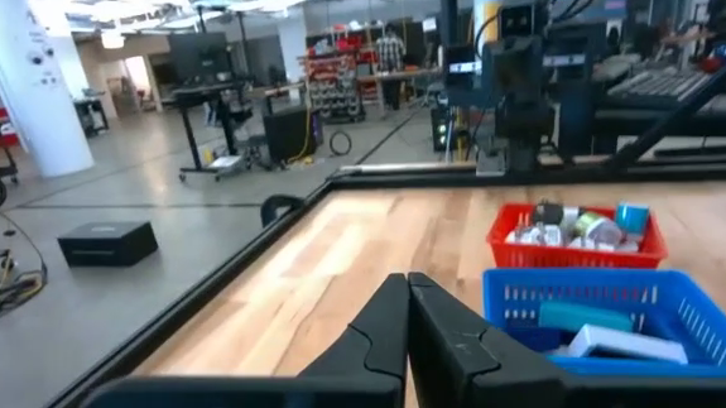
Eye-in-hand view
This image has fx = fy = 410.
How much larger is the depth of pixel (410,126) than that of pixel (42,348)? (Unit: m)
3.10 meters
Tell me the distance between the camera and pixel (130,73). (Unit: m)
5.25 meters
Pixel (464,58) vs pixel (49,47): is the first one nearer the camera? Write 1 for yes and 0 for no.
1
What depth does the camera see pixel (309,12) at? (Unit: m)
4.77 meters
Tell me if pixel (120,265) is nearer to the camera than 1 meter. Write 1 for yes and 0 for no.
0
